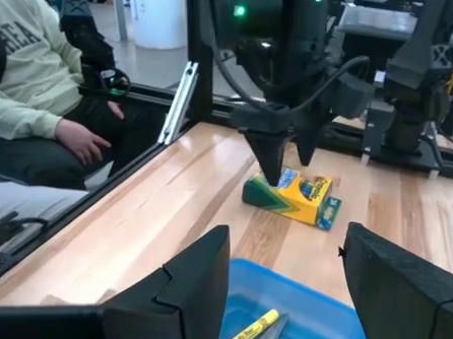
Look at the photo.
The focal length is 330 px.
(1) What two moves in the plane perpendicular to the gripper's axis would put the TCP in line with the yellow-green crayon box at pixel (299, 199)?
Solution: right 4.3 cm, down 10.0 cm
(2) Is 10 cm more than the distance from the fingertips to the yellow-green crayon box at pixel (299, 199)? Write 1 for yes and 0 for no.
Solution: 0
